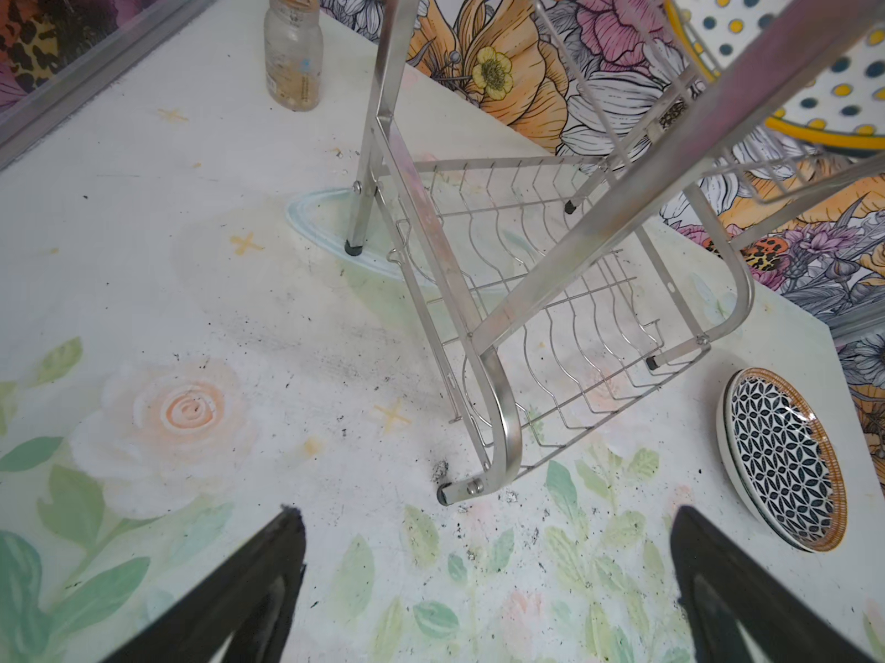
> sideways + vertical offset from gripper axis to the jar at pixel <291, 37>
7.2 in to the left, then 6.0 in up
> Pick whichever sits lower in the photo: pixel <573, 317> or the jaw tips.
the jaw tips
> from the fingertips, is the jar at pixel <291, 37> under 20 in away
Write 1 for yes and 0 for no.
1
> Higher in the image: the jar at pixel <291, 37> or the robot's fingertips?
the jar at pixel <291, 37>
